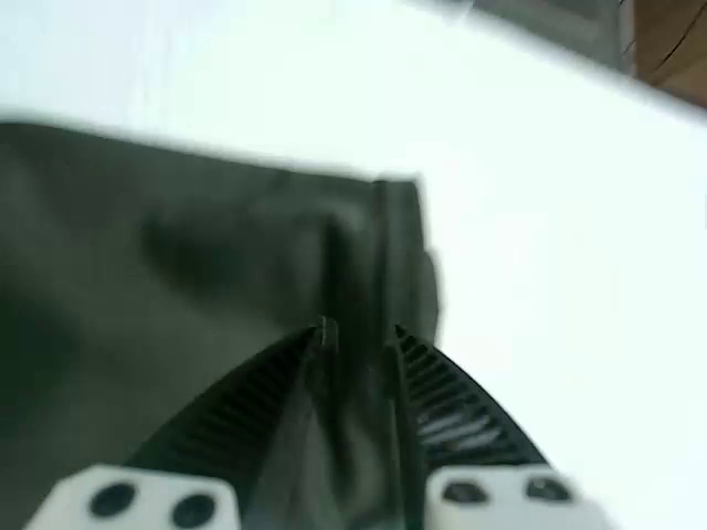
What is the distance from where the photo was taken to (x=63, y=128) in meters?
0.186

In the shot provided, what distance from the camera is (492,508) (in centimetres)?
7.2

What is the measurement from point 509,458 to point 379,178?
0.172 metres

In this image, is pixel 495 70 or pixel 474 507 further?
pixel 495 70

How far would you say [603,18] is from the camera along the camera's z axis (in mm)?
1454

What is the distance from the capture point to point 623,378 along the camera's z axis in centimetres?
27.9

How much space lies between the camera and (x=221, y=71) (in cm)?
21.9

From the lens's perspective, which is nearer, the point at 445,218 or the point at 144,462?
the point at 144,462

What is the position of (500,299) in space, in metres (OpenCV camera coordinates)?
(0.070, 0.018, 0.256)

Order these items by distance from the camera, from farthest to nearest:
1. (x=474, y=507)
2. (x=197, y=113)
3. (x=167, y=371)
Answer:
(x=197, y=113), (x=167, y=371), (x=474, y=507)

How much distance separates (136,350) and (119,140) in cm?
8.3

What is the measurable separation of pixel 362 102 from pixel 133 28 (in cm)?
10.3

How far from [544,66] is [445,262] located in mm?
136

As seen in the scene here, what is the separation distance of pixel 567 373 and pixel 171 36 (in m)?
0.251

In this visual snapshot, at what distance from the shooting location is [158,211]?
0.185 meters

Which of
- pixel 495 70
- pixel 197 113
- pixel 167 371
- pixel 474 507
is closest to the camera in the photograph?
pixel 474 507

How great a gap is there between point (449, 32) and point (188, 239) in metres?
0.179

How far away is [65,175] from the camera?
0.178 meters

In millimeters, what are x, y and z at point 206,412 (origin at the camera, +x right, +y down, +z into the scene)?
(-30, 28, 96)

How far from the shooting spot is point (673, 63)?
1.357 meters

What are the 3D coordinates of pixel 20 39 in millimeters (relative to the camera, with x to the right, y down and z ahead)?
(-133, -87, 191)

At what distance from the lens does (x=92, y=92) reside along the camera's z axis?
0.199m

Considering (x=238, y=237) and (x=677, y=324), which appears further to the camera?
(x=677, y=324)
